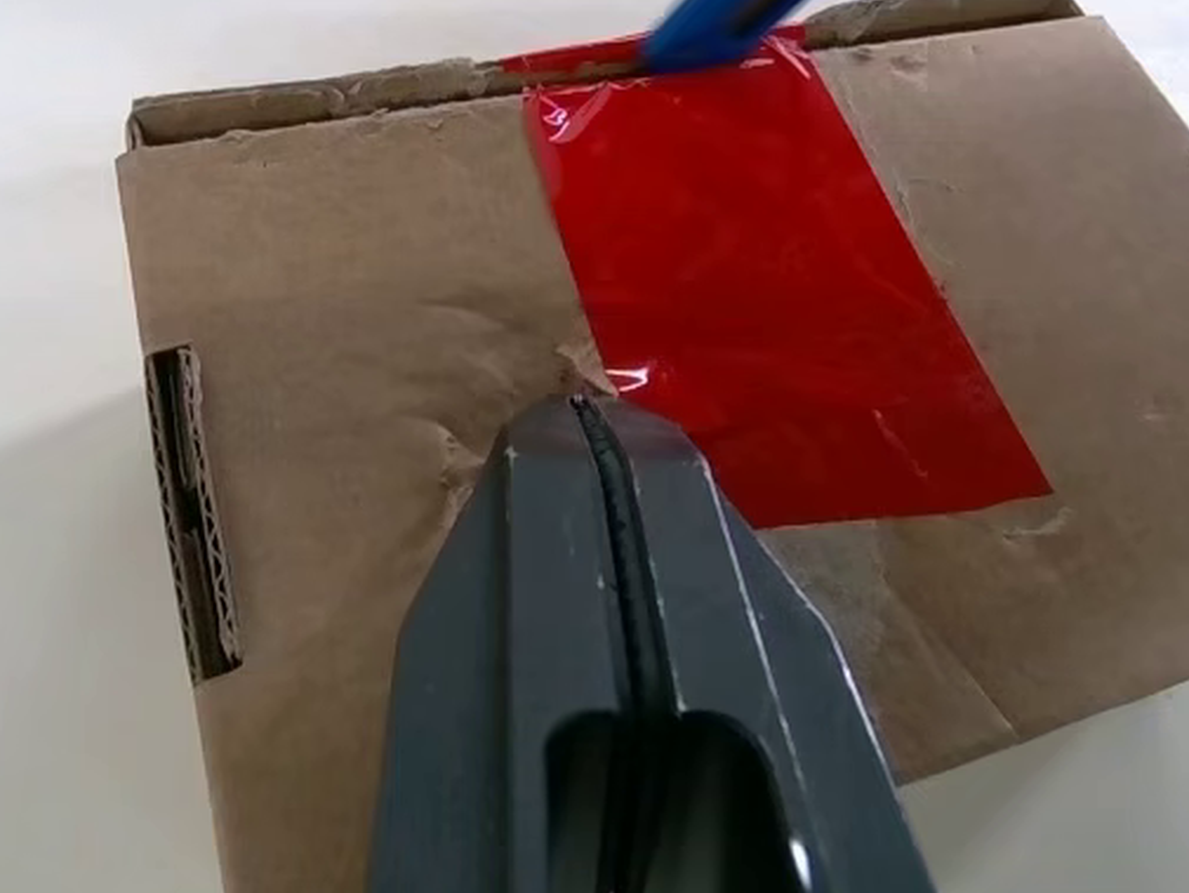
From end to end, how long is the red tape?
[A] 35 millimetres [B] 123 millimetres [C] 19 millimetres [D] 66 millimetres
[D] 66 millimetres
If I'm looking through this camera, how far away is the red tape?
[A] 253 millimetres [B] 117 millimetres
[B] 117 millimetres
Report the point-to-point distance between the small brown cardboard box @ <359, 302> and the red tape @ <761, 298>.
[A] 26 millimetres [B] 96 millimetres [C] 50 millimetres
[C] 50 millimetres
